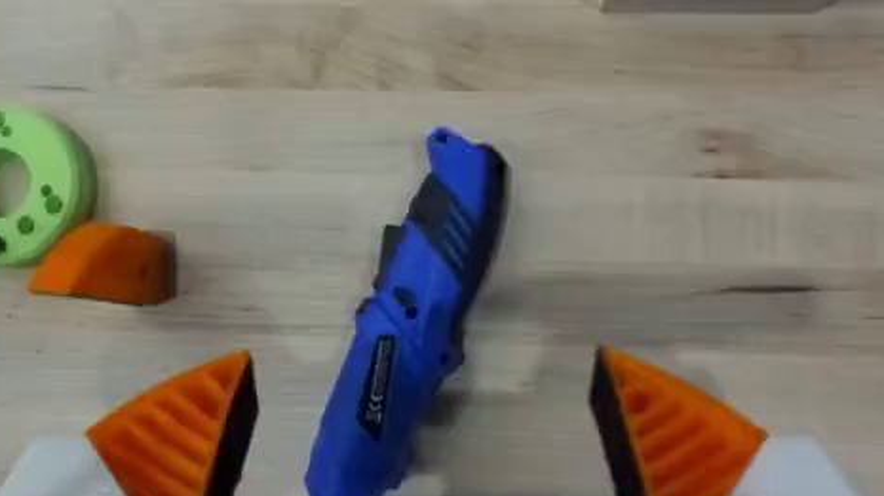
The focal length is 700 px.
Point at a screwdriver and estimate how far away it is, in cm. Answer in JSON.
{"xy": [405, 343], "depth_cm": 33.6}
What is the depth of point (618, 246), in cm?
36.9
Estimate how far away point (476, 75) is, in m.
0.376
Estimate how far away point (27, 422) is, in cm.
39.4
